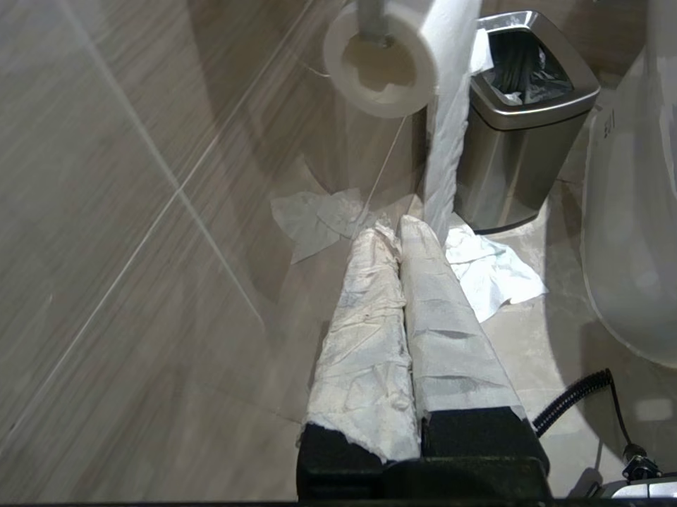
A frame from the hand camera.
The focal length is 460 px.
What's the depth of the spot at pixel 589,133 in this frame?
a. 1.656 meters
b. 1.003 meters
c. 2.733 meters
b.
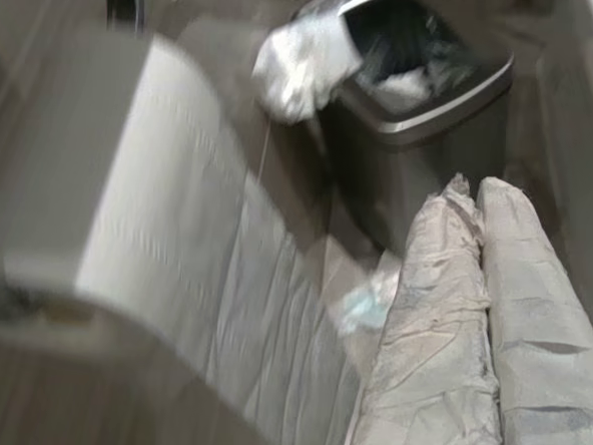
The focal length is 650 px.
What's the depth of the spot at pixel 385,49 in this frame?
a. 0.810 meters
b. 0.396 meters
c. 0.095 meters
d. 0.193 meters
a.
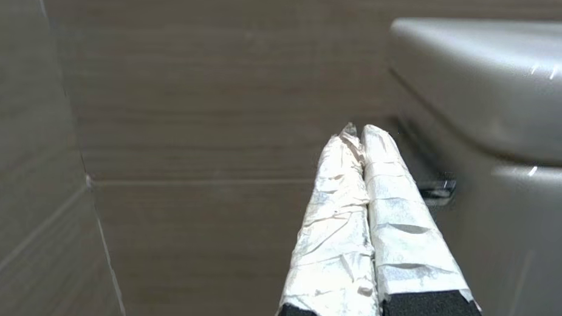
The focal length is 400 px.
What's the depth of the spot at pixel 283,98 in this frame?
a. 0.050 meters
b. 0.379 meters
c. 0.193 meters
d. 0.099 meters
b.
